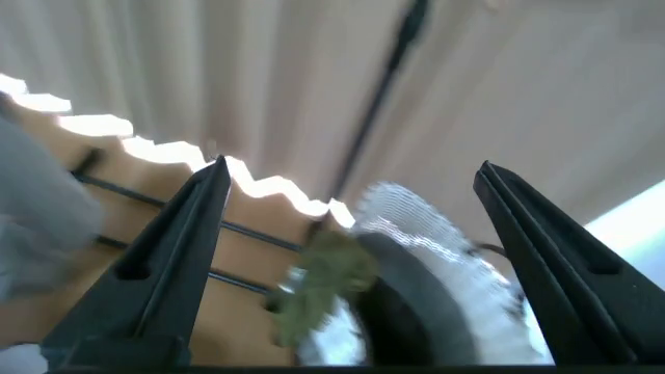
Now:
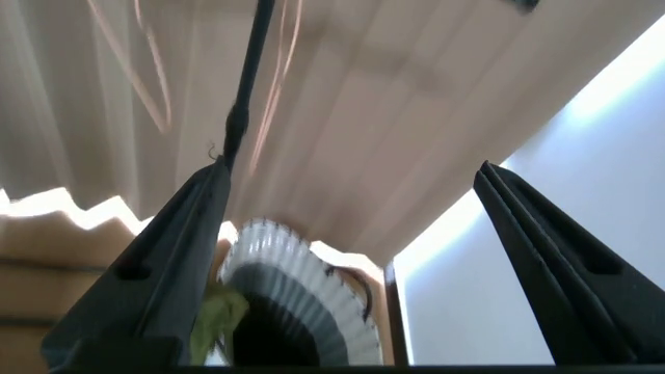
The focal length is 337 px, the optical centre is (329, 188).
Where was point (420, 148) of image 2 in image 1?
[591, 125]
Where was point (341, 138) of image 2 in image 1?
[489, 104]
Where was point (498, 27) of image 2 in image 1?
out of view
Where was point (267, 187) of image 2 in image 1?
[386, 161]
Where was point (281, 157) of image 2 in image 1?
[410, 124]
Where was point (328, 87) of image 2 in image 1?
[490, 33]
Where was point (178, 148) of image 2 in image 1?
[302, 103]
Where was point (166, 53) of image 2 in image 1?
out of view
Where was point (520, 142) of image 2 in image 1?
out of view
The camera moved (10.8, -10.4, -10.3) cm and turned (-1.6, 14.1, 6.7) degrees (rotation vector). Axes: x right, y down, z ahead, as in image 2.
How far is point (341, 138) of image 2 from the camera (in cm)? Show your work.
Match in image 1: (489, 104)
Lens distortion: small
Without the rotation = (489, 104) rotated by (1.6, -14.1, -6.7) degrees = (387, 88)
Disparity in y = 88 - 138 = -50 px
Pixels from centre = 88 - 188 = -100 px
Depth = (focal length * move down - pixels from centre * move ahead) / disparity = (337 * (-10.4) - (-100) * (-10.3)) / (-50) = (-3504.8 - 1030) / (-50) = -4534.8 / (-50) = 90.7 cm
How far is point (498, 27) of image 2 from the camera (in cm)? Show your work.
Match in image 1: out of view, so can't triangulate
Depth: about 68.4 cm
